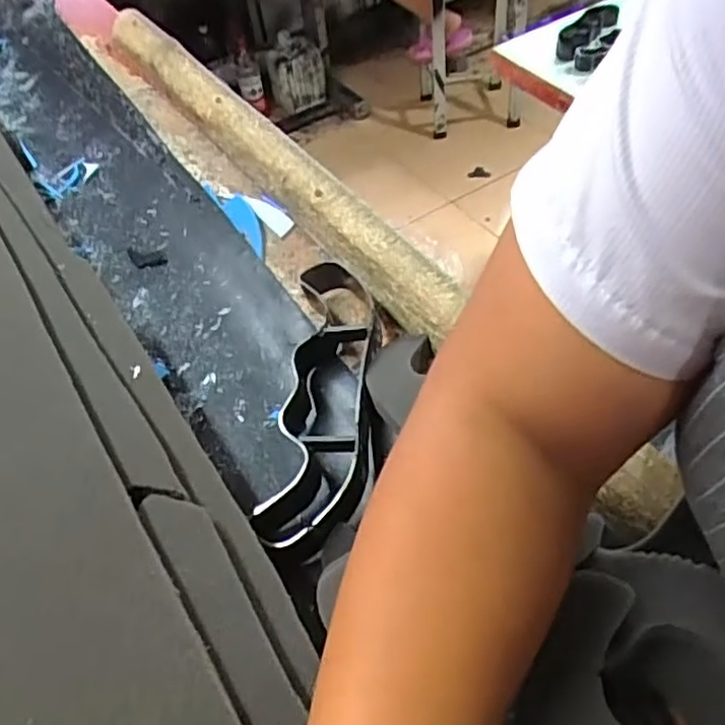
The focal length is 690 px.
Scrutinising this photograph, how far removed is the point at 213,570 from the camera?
34.9cm

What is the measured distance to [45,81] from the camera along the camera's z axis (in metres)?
0.796

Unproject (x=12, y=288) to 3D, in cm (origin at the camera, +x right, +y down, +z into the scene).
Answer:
(-24.3, -5.1, 48.0)

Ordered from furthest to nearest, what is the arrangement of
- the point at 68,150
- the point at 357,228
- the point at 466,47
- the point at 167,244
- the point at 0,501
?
the point at 466,47 → the point at 68,150 → the point at 167,244 → the point at 357,228 → the point at 0,501

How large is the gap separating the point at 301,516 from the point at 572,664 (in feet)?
0.675

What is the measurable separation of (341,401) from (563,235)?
0.920 ft

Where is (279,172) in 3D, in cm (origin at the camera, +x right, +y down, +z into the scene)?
(-7.2, -16.7, 60.5)

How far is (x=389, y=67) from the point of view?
2424 mm

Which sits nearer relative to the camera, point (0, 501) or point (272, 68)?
point (0, 501)

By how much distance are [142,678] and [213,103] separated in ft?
1.759

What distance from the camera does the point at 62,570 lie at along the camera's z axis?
35.2 cm

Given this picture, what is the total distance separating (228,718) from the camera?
291 millimetres

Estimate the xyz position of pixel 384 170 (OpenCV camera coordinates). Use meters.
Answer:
(0.074, -0.652, 2.341)

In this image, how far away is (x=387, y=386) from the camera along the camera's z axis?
0.435 metres

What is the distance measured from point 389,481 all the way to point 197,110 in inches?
21.46

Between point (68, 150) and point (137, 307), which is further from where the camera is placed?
point (68, 150)

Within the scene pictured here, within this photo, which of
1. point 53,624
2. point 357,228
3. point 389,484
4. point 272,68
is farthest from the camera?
point 272,68

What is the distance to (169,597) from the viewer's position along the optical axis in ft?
1.079

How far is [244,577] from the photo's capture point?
1.163ft

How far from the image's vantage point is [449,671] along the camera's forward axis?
239mm

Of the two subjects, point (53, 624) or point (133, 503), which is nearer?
point (53, 624)

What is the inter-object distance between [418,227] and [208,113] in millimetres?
1509

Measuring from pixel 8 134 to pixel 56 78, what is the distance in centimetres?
10.3
